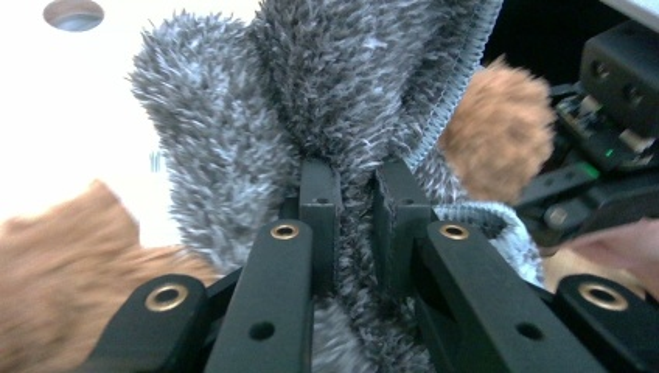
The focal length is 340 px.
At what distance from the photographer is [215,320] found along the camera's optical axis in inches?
2.78

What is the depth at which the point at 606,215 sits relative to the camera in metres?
0.142

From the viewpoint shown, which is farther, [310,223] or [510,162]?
[510,162]

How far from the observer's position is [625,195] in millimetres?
136

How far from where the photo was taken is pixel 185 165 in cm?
10.2

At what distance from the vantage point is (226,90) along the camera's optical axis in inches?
3.92

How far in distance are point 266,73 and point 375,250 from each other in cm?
6.4

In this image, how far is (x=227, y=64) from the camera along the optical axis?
9.9 cm

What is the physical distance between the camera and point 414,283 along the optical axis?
8.6 centimetres

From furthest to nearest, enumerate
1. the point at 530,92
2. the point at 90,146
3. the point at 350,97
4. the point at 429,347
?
the point at 90,146 > the point at 530,92 > the point at 350,97 > the point at 429,347

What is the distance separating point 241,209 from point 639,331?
3.56 inches

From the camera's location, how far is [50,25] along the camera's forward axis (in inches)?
11.05

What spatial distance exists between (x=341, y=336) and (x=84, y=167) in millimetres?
219

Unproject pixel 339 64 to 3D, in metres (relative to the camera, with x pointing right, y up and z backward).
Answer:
(0.003, 0.034, -0.092)

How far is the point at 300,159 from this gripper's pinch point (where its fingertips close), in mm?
15

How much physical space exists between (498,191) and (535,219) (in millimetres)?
26

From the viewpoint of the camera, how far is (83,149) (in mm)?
230

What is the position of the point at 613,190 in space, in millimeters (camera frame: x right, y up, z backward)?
(116, -1, -137)

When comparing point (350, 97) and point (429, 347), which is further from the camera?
point (350, 97)

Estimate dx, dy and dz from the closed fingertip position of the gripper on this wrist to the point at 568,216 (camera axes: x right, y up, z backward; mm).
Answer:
(93, -17, -30)

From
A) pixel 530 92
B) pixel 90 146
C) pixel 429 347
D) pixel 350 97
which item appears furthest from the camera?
pixel 90 146

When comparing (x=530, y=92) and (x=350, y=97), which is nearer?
(x=350, y=97)

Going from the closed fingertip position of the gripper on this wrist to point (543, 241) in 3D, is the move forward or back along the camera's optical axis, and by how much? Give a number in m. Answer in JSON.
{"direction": "forward", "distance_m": 0.039}

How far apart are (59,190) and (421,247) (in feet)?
0.771

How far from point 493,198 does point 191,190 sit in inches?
4.55

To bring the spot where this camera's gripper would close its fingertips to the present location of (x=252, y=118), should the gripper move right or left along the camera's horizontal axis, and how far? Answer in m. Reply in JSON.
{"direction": "left", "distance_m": 0.028}

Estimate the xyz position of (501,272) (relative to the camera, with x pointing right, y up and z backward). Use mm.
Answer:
(32, -16, -64)
